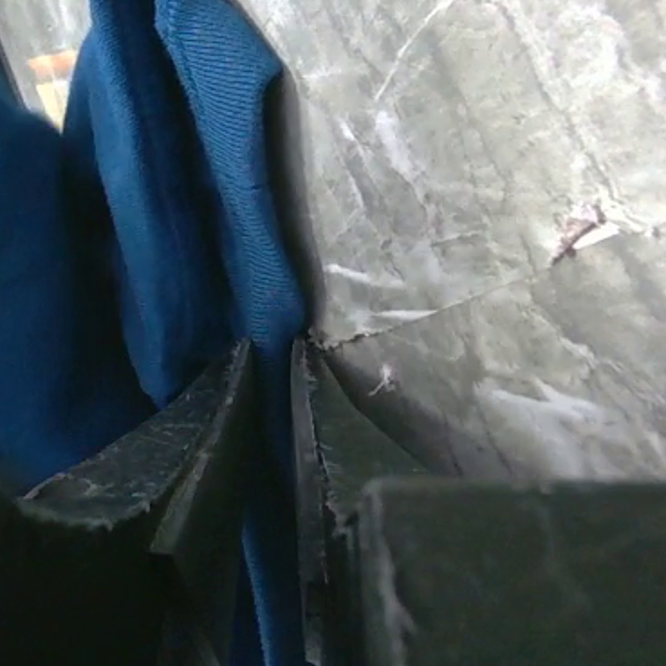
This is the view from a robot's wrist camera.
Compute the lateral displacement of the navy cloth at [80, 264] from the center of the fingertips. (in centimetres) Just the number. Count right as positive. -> -4.5
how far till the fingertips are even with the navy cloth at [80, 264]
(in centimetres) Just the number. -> 2.5
